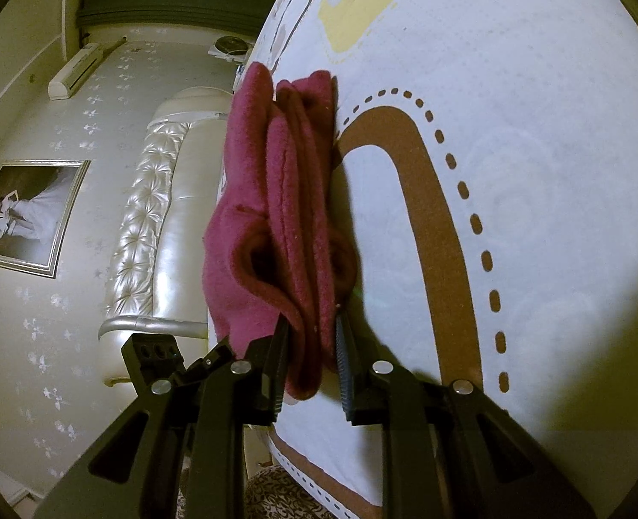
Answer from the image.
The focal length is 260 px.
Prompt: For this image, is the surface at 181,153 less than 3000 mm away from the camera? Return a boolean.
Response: true

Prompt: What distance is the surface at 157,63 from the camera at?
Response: 165.0 cm

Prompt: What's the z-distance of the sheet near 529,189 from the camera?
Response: 5.3 cm

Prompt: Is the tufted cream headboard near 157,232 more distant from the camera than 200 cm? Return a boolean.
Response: false

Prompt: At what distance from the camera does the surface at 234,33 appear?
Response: 187.2 cm

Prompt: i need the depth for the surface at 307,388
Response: 11.1 cm

